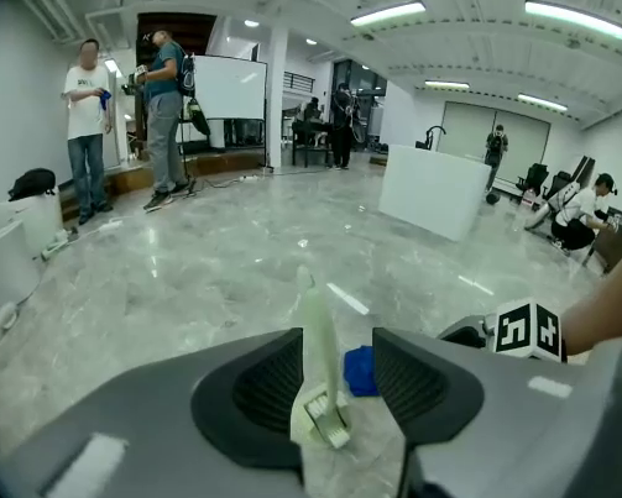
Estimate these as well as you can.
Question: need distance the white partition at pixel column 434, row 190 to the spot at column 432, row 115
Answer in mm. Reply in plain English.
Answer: Straight-line distance, the white partition at pixel column 434, row 190 to the spot at column 432, row 115: 6335 mm.

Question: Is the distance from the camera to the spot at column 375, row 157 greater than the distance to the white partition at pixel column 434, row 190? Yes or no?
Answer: Yes

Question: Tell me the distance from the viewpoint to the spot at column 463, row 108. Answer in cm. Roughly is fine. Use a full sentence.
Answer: The camera is separated from the spot at column 463, row 108 by 381 cm.

